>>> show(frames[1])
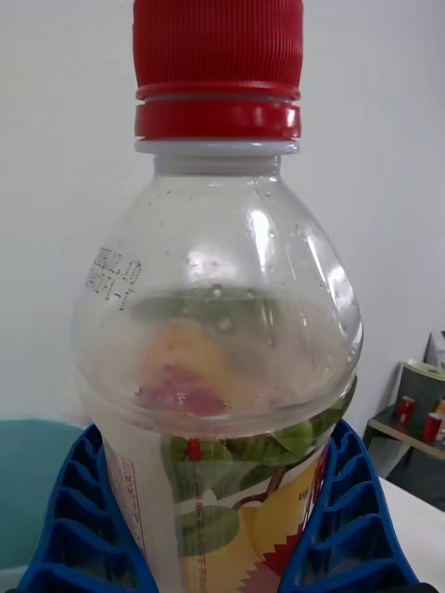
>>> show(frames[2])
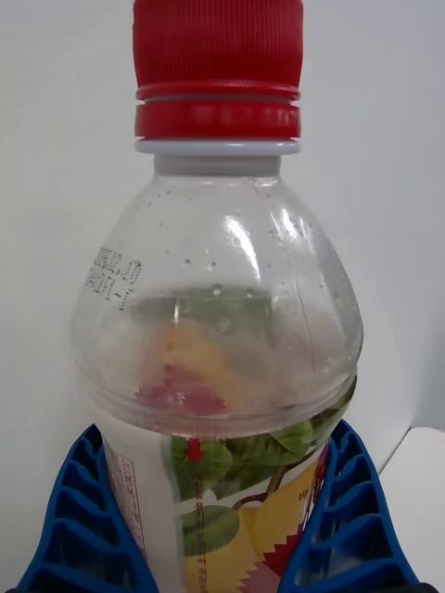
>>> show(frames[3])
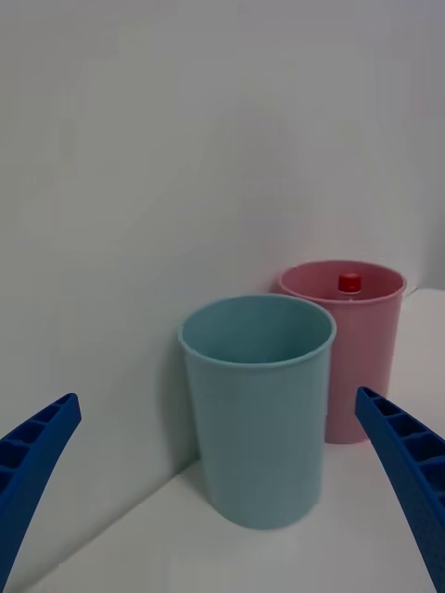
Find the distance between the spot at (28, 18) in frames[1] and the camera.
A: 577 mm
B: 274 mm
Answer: B
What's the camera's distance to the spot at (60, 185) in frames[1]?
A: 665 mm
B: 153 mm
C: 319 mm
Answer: C
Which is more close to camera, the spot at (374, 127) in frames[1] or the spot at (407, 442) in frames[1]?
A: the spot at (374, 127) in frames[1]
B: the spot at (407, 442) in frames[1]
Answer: A
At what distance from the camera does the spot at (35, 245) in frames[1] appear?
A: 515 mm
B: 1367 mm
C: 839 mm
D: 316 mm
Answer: D
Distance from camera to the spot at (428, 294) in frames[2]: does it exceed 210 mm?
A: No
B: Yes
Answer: B
